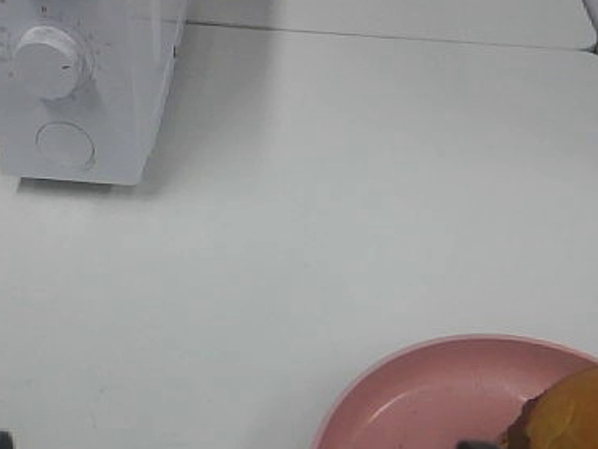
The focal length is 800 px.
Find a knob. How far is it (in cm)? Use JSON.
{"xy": [49, 55], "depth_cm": 44.1}
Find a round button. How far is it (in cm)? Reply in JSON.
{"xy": [63, 142], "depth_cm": 50.1}
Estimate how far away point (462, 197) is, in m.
0.55
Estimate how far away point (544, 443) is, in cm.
32.9
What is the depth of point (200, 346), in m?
0.45
